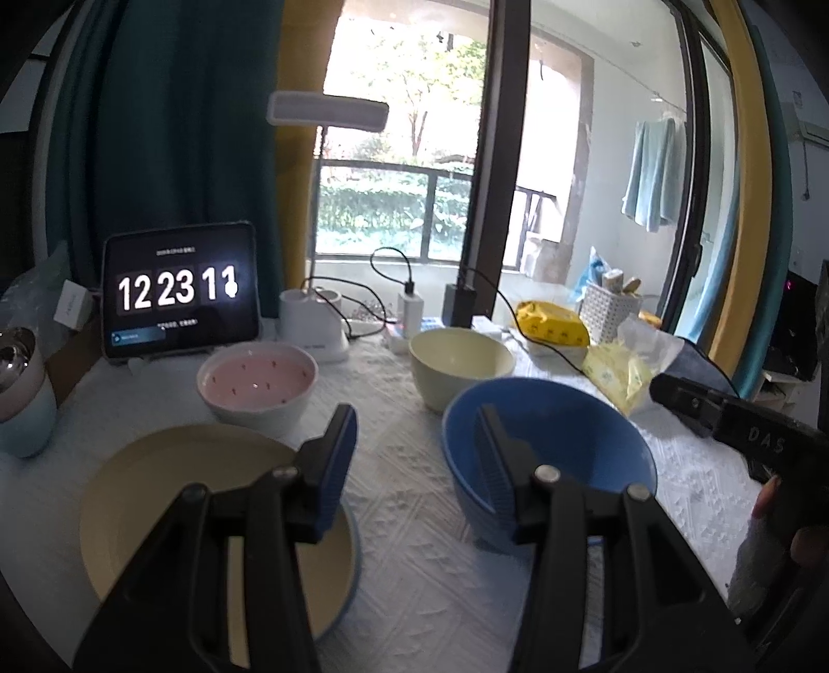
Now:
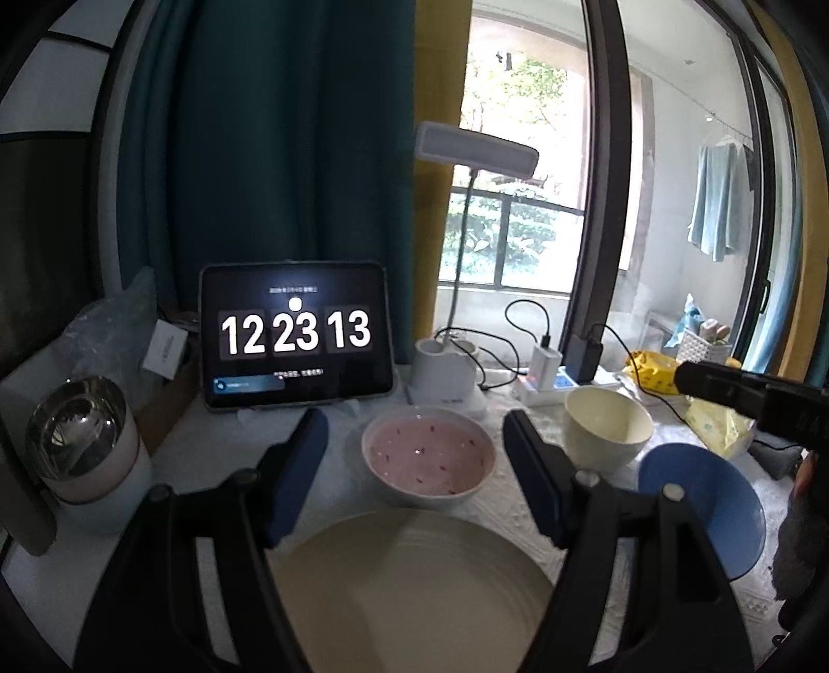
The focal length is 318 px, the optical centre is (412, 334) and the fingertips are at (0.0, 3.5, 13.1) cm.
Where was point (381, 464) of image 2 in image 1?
[224, 396]
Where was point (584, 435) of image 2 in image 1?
[428, 373]
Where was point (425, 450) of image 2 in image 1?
[270, 385]
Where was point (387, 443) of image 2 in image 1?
[232, 377]
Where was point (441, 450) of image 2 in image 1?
[283, 384]
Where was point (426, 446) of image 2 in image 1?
[270, 381]
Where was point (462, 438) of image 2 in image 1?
[297, 370]
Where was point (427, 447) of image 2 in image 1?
[271, 382]
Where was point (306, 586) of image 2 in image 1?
[117, 490]
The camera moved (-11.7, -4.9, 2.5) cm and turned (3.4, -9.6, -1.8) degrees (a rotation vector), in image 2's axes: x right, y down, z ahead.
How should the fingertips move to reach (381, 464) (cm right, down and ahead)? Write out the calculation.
In image 1: (224, 396)
Lens distortion: too large to triangulate
Estimated depth ≈ 28.9 cm
Right of the camera ≈ -3.0 cm
Down from the camera ≈ 12.6 cm
Offset = (right, down, depth) − fingertips = (-3.0, 12.6, 28.9) − (0.0, 3.5, 13.1) = (-3.0, 9.1, 15.8) cm
If I closed now, would that point be between the fingertips? no
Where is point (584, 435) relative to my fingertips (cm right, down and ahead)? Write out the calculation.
In image 1: (428, 373)
Lens distortion: too large to triangulate
Estimated depth ≈ 28.3 cm
Right of the camera ≈ 17.9 cm
Down from the camera ≈ 10.5 cm
Offset = (right, down, depth) − fingertips = (17.9, 10.5, 28.3) − (0.0, 3.5, 13.1) = (17.9, 7.0, 15.2) cm
If I closed now, would that point be between the fingertips? no
